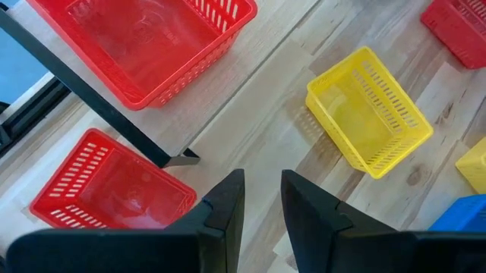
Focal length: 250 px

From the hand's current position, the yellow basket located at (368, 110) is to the right.
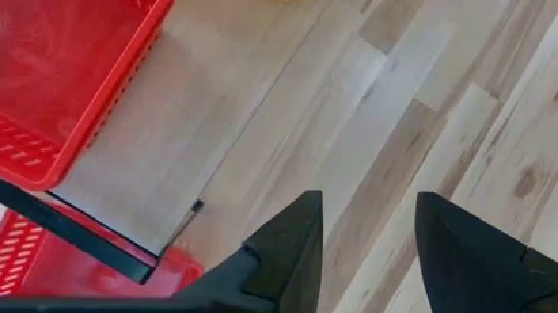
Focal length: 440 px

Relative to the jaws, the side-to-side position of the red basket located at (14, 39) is 19.1 cm to the left.
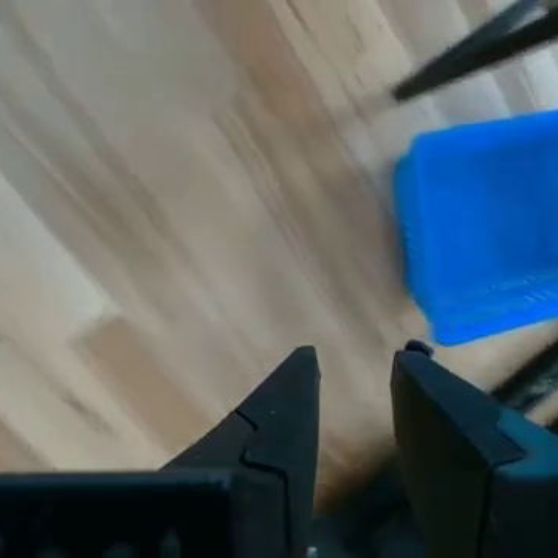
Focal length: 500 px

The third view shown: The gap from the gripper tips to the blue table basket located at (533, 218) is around 27.8 cm.
